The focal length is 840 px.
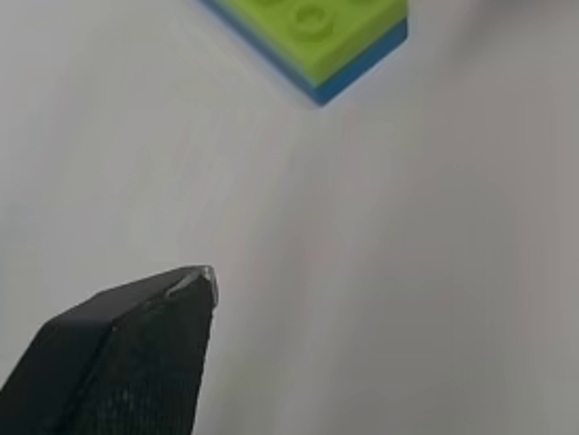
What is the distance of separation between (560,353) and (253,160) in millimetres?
88

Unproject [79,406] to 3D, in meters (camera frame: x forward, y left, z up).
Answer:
(0.071, 0.016, -0.015)

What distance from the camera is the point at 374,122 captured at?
0.216 m

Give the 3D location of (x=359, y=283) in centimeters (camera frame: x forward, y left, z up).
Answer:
(19.7, -1.7, -1.5)

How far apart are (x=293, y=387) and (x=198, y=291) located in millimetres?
91

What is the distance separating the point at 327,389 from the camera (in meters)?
0.186

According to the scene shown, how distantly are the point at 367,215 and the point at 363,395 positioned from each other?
45 mm

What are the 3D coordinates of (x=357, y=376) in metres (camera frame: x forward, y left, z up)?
(0.186, -0.015, -0.035)

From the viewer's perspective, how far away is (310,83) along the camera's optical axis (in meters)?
0.209

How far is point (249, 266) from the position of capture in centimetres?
20.0

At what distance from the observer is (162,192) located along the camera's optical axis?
210mm

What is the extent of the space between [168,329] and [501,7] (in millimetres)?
171

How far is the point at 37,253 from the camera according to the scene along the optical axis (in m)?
0.205

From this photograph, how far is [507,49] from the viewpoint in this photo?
0.222 meters

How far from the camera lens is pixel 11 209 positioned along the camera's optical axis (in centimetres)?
21.1

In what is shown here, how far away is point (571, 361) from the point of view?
0.593 ft

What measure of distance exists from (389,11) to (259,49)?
3.6 centimetres

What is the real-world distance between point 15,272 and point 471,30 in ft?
0.428
